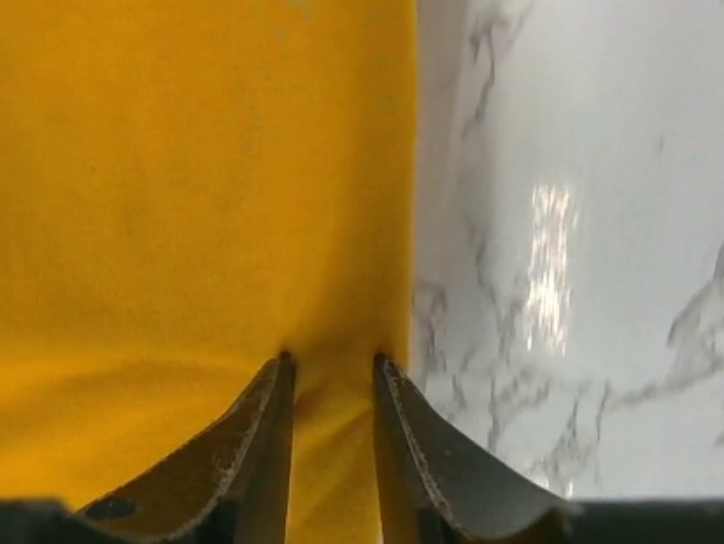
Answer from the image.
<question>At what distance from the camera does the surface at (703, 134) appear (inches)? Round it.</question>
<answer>5</answer>
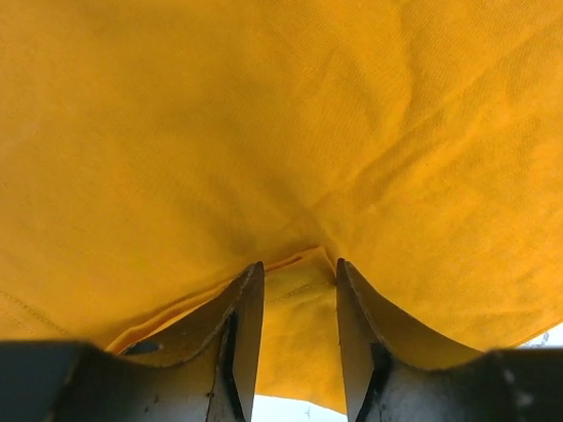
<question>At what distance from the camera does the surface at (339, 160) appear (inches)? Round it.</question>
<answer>5</answer>
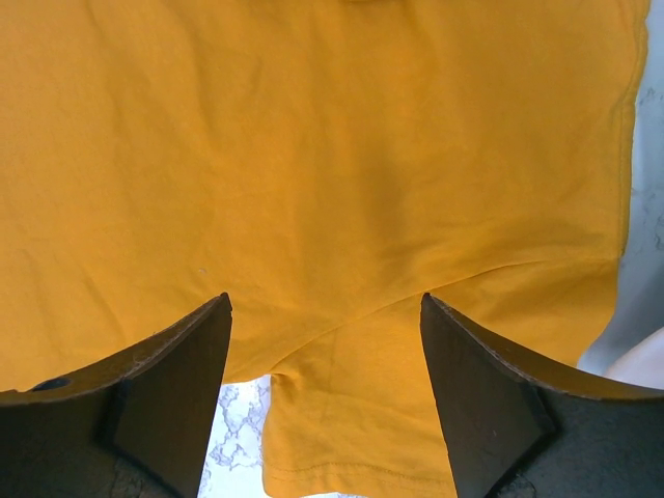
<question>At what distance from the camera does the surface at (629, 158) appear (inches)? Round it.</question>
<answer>8</answer>
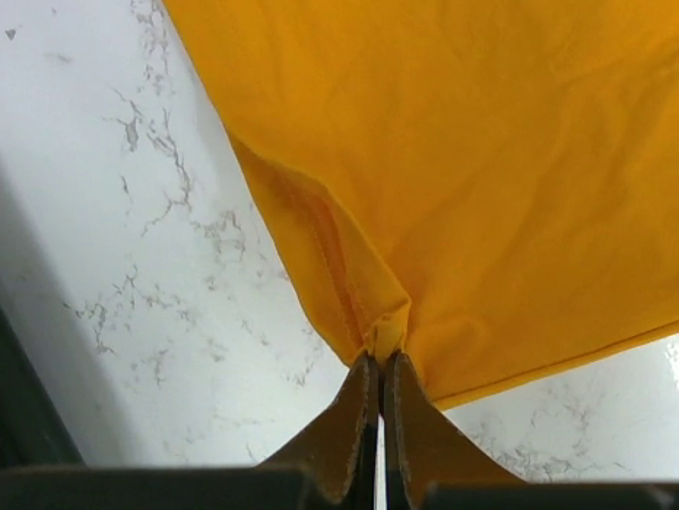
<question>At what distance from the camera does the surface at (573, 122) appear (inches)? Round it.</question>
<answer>9</answer>
